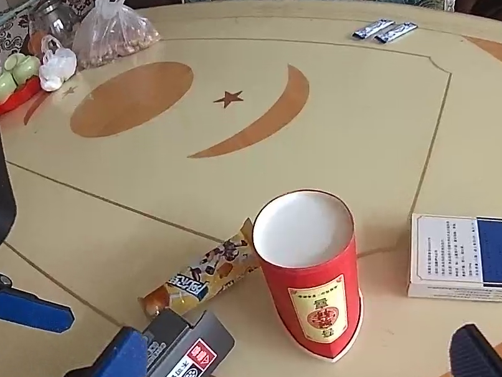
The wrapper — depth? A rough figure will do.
The wrapper sits 256 millimetres from the camera.
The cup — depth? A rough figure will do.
The cup sits 180 millimetres from the camera.
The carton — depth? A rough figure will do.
The carton sits 207 millimetres from the camera.
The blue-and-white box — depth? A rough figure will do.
The blue-and-white box sits 241 millimetres from the camera.
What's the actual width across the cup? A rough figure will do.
A grasp on the cup requires a jaw opening of about 47 millimetres.
